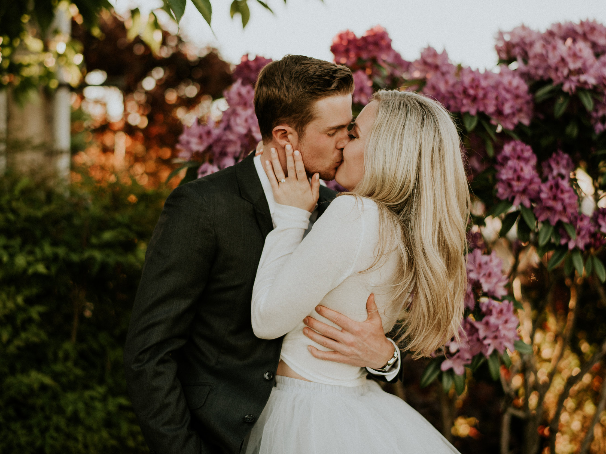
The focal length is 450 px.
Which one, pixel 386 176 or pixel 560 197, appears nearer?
pixel 386 176

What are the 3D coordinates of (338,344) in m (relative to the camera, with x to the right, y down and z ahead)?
(0.13, 0.43, 1.64)

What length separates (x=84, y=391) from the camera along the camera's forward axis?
2707 mm

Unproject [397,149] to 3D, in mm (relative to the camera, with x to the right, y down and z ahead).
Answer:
(340, -279, 1629)

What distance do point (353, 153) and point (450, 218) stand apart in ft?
1.48

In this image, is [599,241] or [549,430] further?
[549,430]

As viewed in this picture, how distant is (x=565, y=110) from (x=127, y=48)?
35.8 feet

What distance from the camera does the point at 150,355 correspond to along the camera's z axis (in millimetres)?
1489

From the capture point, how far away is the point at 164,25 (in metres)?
11.5

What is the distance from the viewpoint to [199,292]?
5.09ft

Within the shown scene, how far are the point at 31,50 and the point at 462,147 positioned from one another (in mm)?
3402

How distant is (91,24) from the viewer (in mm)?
2587

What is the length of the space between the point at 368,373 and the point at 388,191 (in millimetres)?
801

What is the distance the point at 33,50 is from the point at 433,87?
3105 millimetres

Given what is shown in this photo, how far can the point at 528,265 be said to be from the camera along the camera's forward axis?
4.00 metres

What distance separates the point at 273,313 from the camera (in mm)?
1438

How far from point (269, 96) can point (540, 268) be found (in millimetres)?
3025

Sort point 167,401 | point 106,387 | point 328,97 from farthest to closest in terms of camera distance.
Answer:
point 106,387 > point 328,97 > point 167,401

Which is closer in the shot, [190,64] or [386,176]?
[386,176]

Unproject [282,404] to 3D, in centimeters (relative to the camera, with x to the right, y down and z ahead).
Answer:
(-8, 65, 164)

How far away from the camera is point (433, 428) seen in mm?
1847

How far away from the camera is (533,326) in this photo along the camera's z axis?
3143mm

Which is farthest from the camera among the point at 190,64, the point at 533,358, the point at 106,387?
the point at 190,64
